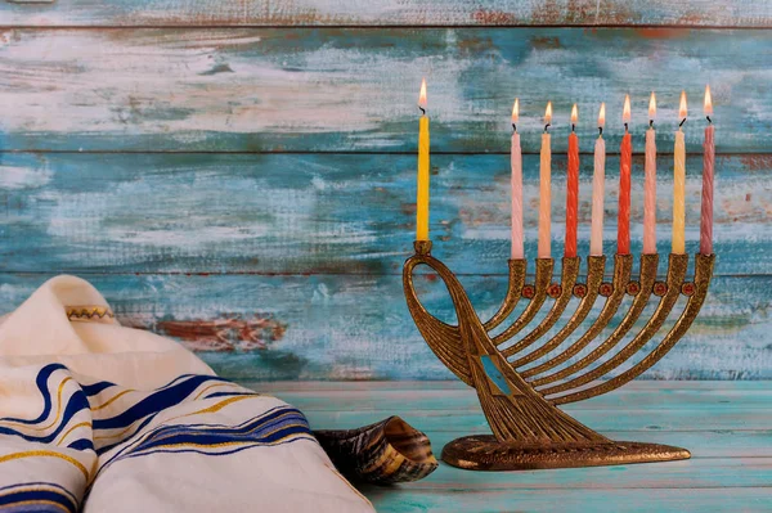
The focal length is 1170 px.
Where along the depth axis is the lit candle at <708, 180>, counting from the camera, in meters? 0.713
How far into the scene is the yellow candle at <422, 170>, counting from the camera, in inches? 27.5
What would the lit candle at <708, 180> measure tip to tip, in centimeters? 10.3
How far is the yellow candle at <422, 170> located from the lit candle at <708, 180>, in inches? 6.9
